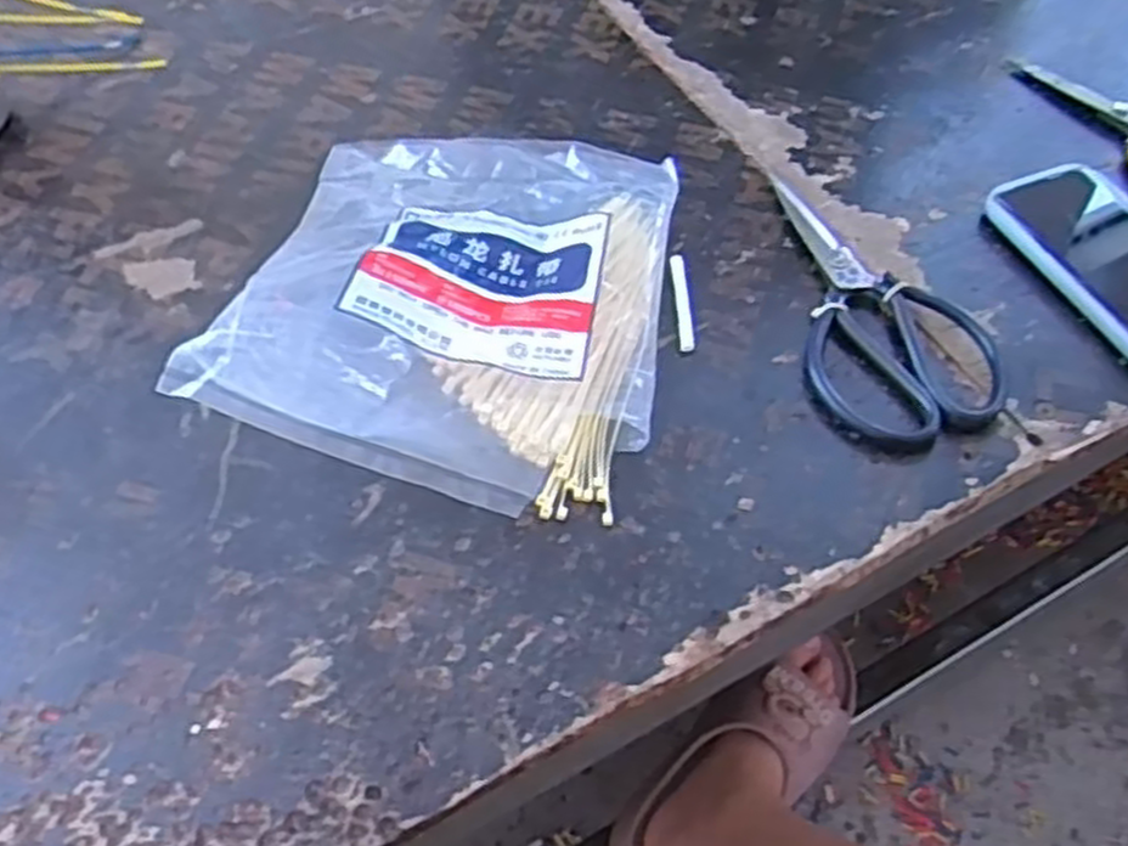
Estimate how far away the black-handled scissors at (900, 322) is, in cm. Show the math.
Edges: (767, 175), (990, 424)
Actual size across the line of sight ≈ 17.7 cm
Size in the image = √((990 − 767)² + (424 − 175)²) = 334 px
Focal length ≈ 950 px
Depth = focal length × actual size / size in the image = 950 × 17.7 / 334 = 50.3 cm
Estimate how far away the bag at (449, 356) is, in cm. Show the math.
Edges: (158, 377), (656, 377)
Actual size across the line of sight ≈ 25.3 cm
Size in the image = 656 − 158 = 498 px
Depth = focal length × actual size / size in the image = 950 × 25.3 / 498 = 48.3 cm
